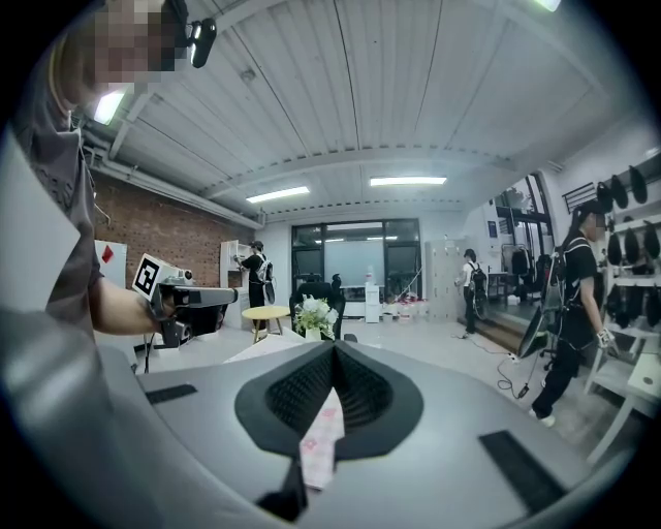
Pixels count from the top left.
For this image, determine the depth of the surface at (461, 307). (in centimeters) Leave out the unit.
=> 277.4
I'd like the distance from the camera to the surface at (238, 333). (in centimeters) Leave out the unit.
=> 264.7
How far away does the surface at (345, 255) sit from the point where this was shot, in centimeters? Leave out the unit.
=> 411.1
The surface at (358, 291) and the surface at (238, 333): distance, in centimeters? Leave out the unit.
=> 292.5
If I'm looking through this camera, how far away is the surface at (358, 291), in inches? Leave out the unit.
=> 156.2
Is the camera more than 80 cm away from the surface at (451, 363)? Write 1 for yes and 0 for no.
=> 1
